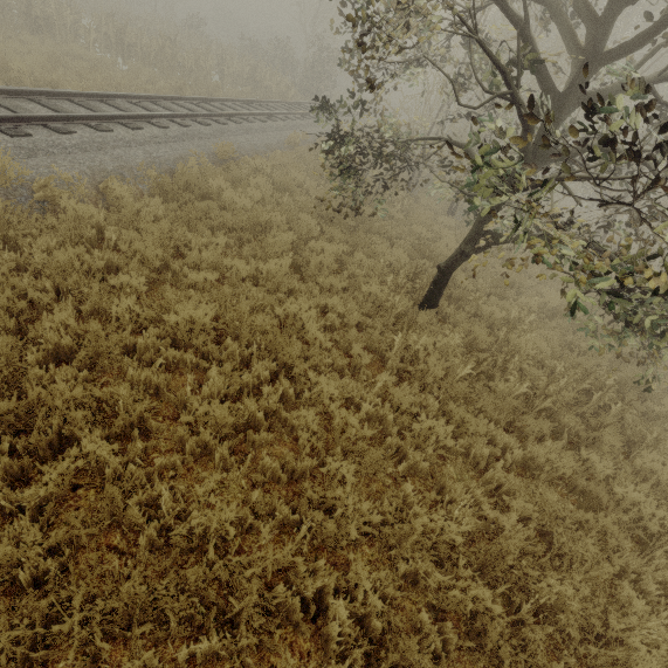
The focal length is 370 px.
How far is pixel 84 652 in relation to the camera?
8.84 ft

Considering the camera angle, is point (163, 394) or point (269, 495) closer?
point (269, 495)

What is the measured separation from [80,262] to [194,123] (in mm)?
9114

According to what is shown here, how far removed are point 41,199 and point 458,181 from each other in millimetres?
7928

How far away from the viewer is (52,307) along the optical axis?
4929mm

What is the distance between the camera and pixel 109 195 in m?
7.41

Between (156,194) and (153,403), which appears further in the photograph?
(156,194)

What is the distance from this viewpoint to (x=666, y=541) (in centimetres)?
480

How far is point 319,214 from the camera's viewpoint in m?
10.5

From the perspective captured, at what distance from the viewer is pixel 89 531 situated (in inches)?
118

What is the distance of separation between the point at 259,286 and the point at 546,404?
535 cm

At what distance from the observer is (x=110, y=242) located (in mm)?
6376

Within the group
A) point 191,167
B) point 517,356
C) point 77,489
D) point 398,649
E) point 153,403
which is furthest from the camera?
point 191,167

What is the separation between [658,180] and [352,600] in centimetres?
446

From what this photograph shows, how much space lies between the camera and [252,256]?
25.3ft

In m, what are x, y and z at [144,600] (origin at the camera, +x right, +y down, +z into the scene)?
(-1.43, 2.01, 2.80)

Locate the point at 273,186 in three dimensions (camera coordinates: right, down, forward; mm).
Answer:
(-1841, -4466, 11397)

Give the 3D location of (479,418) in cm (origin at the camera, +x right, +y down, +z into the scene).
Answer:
(208, 121, 534)

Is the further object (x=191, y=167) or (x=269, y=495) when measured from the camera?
(x=191, y=167)

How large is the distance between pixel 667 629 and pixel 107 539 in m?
5.70

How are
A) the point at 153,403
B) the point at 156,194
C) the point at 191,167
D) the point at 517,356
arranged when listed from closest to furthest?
the point at 153,403, the point at 517,356, the point at 156,194, the point at 191,167

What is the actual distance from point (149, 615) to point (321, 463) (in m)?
2.14

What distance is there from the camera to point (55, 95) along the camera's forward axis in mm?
9595
